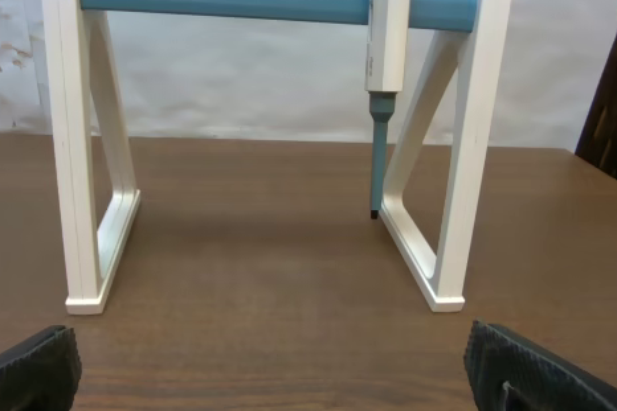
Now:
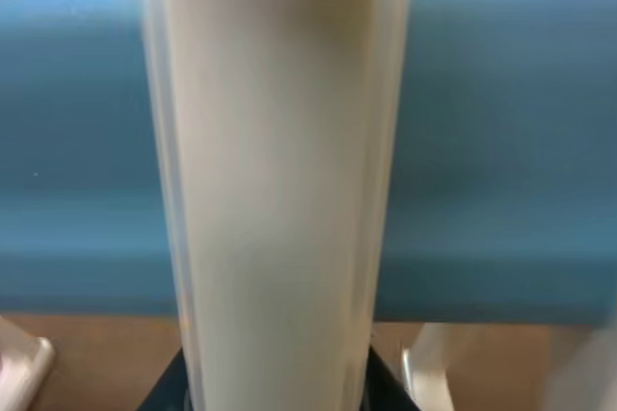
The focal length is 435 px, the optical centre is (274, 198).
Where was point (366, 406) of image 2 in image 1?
on the gripper
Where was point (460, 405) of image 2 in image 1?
[419, 213]
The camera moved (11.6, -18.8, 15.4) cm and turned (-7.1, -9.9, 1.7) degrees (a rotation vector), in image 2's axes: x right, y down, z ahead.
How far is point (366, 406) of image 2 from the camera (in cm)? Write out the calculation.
Match in image 1: it moves with the camera, so can't triangulate
Depth by eye ≈ 6.4 cm
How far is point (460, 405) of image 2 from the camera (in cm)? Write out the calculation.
Match in image 1: (419, 213)
Lens distortion: small
Without the rotation = (419, 213) rotated by (7.1, 9.9, -1.7) degrees = (509, 152)
Shift in y = 152 − 405 = -253 px
Pixels from centre = 152 − 198 = -46 px
Depth = (focal length × move down − pixels from centre × move ahead) / shift = (435 × (-18.8) − (-46) × 15.4) / (-253) = (-8178 − (-708.4)) / (-253) = -7469.6 / (-253) = 29.5 cm
